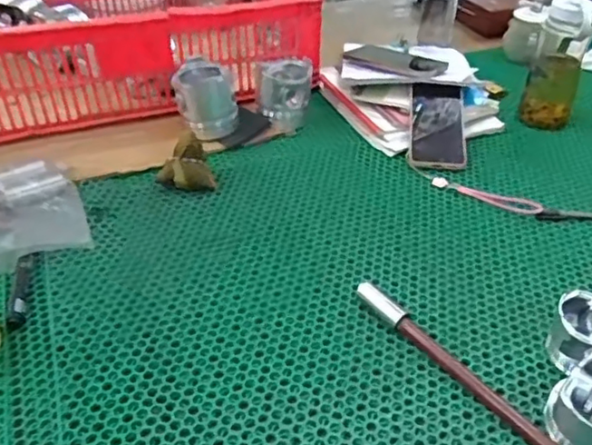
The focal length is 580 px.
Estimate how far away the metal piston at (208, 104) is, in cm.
83.5
